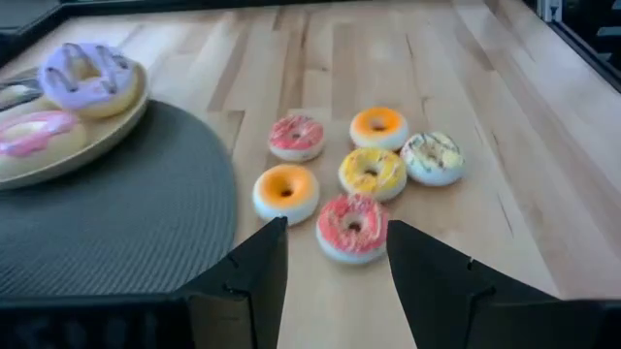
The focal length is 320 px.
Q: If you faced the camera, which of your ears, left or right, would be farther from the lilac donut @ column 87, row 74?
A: Left.
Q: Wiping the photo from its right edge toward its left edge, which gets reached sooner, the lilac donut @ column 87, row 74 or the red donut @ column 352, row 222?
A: The red donut.
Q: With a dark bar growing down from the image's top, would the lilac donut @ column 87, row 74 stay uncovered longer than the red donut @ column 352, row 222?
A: No.
